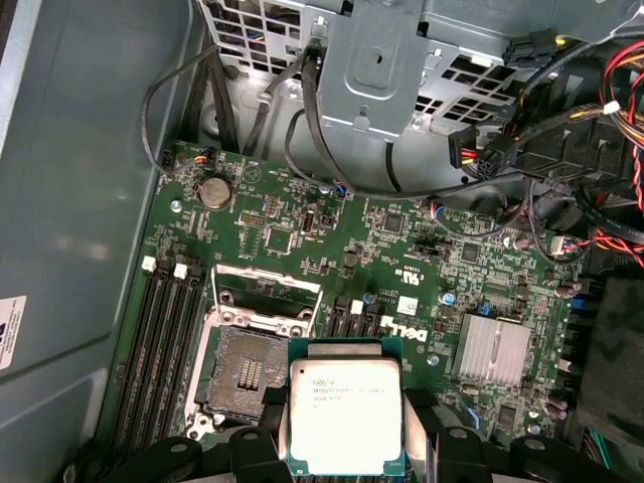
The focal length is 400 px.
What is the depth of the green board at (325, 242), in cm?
28.1
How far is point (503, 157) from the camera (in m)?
0.194
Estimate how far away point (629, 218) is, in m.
0.267
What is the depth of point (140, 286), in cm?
26.3
